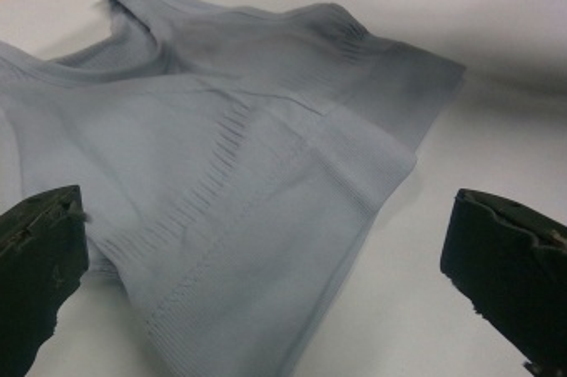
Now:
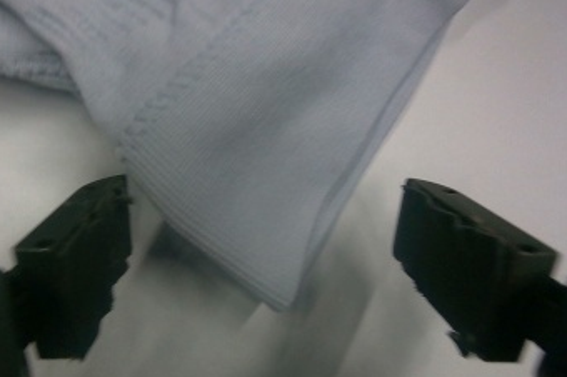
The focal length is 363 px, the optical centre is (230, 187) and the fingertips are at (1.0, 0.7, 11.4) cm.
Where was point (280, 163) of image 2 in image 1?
[251, 331]
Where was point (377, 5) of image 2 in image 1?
[317, 215]
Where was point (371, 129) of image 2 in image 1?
[318, 299]
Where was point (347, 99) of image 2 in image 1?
[299, 280]
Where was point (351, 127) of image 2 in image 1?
[301, 300]
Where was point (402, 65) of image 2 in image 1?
[339, 252]
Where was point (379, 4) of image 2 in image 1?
[318, 213]
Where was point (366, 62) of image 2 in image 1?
[312, 253]
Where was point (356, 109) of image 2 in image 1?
[306, 287]
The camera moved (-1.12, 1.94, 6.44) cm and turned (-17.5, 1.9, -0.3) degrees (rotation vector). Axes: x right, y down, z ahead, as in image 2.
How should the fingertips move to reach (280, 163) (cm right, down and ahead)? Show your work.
Match in image 1: (251, 331)
Lens distortion: small
Corrected for the turn = (251, 331) rotated by (17.5, -1.9, 0.3) degrees = (237, 213)
Disparity in y = 213 - 163 = 50 px
Pixels from centre = 213 - 187 = 26 px
Depth = (focal length · move down - pixels from centre · move ahead) / disparity = (363 · 1.94 - 26 · 6.44) / 50 = (704.22 - 167.44) / 50 = 536.78 / 50 = 10.7 cm
Right of the camera = (x - centre x) · depth / focal length = (280 - 230) · 10.7 / 363 = 1.5 cm
Down from the camera = (y - centre y) · depth / focal length = (163 - 187) · 10.7 / 363 = -0.7 cm
Offset = (right, down, depth) - fingertips = (1.5, -0.7, 10.7) - (1.0, 0.7, 11.4) = (0.5, -1.4, -0.7) cm
Between the fingers? maybe
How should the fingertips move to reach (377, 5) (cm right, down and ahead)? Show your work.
Match in image 1: (317, 215)
Lens distortion: small
Corrected for the turn = (317, 215) rotated by (17.5, -1.9, 0.3) degrees = (306, 103)
Disparity in y = 103 - 5 = 98 px
Pixels from centre = 103 - 187 = -84 px
Depth = (focal length · move down - pixels from centre · move ahead) / disparity = (363 · 1.94 - (-84) · 6.44) / 98 = (704.22 - (-540.96)) / 98 = 1245.18 / 98 = 12.7 cm
Right of the camera = (x - centre x) · depth / focal length = (377 - 230) · 12.7 / 363 = 5.1 cm
Down from the camera = (y - centre y) · depth / focal length = (5 - 187) · 12.7 / 363 = -6.4 cm
Offset = (right, down, depth) - fingertips = (5.1, -6.4, 12.7) - (1.0, 0.7, 11.4) = (4.1, -7.1, 1.3) cm
Between the fingers? no
